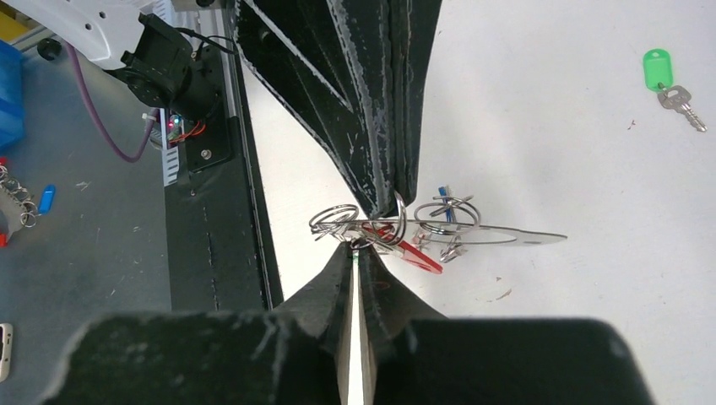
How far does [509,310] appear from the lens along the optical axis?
1.162 feet

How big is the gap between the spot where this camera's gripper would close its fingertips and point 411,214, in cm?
26.3

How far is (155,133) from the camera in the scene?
21.29 inches

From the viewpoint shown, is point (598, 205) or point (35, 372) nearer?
point (598, 205)

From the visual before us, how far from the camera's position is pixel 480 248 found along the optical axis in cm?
37.6

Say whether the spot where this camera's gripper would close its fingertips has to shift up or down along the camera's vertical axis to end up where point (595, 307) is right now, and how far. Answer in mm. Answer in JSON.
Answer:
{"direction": "down", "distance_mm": 77}

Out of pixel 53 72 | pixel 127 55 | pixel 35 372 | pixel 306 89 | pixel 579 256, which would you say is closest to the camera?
pixel 306 89

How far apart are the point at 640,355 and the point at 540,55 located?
12.53 inches

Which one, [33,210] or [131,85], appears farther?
[33,210]

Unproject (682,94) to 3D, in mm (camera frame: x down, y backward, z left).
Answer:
(-110, -358, -321)

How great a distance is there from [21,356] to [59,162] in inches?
11.64

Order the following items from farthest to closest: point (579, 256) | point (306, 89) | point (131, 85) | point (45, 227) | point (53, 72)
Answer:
1. point (53, 72)
2. point (45, 227)
3. point (131, 85)
4. point (579, 256)
5. point (306, 89)

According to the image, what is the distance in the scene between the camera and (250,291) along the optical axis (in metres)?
0.437

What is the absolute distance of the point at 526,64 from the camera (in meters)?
0.411

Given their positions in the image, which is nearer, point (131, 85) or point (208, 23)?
point (131, 85)

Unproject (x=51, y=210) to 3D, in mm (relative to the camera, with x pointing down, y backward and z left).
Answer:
(8, -569, 484)

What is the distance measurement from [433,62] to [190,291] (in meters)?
0.416

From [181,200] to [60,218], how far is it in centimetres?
23.0

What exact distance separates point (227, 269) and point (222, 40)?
1.139 feet

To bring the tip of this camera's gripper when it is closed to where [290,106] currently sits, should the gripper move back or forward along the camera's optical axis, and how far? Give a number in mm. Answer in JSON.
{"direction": "back", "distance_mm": 19}

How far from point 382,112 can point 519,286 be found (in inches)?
12.35

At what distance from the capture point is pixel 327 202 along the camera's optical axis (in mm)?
438

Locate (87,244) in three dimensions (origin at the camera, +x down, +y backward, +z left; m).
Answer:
(0.057, -0.530, 0.399)

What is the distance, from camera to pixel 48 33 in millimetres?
686

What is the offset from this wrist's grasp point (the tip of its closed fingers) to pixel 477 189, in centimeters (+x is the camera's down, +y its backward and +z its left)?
(-3.5, -24.2, -12.9)

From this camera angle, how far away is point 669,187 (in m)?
0.342

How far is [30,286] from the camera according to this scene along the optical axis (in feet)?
1.775
